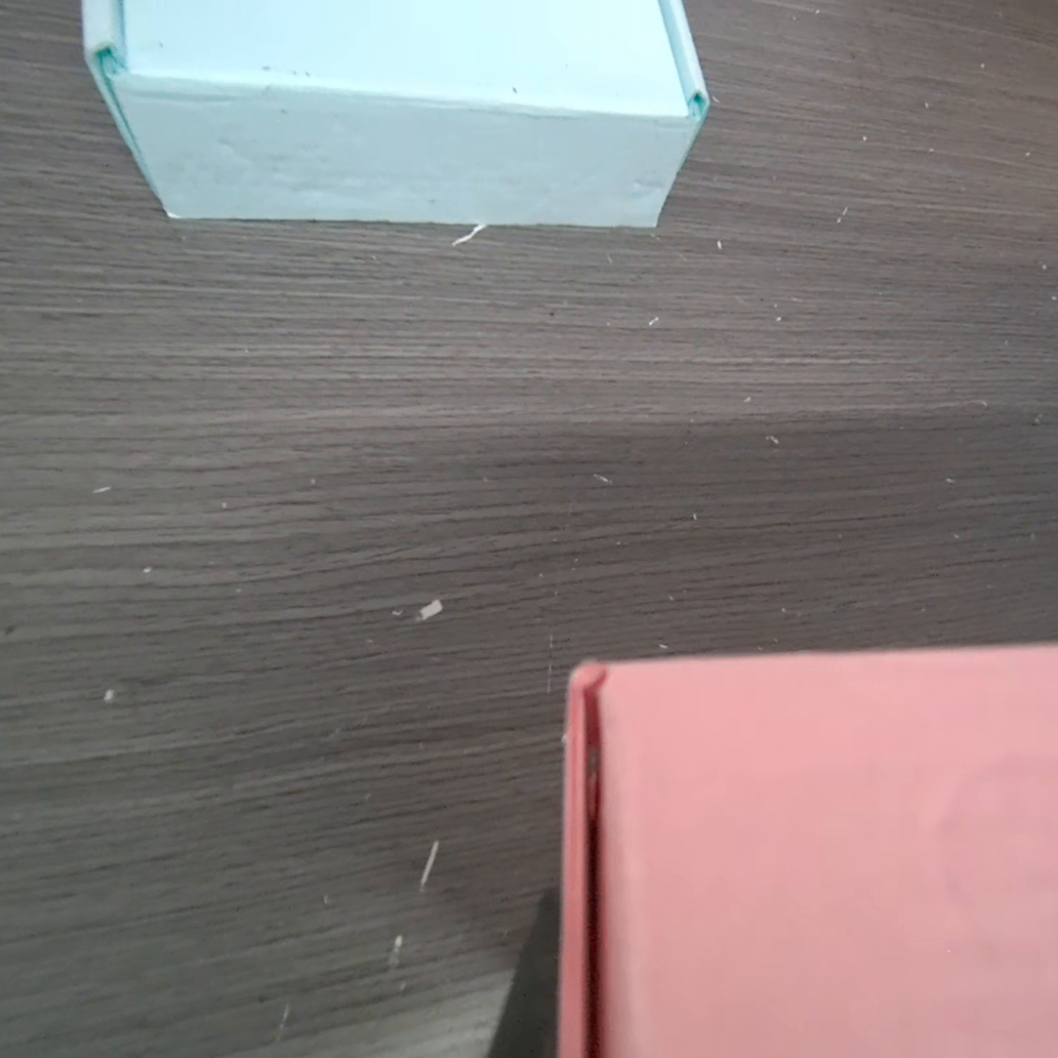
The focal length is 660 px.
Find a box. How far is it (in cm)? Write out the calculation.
Pixel: (428, 111)
Endpoints: (112, 113), (705, 113)
Apparent size = 705 − 112 = 593 px
Actual size ≈ 15.1 cm
Distance = focal length × actual size / apparent size = 660 × 15.1 / 593 = 16.8 cm
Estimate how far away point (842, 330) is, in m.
0.236
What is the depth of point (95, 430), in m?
0.162
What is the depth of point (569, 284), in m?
0.210
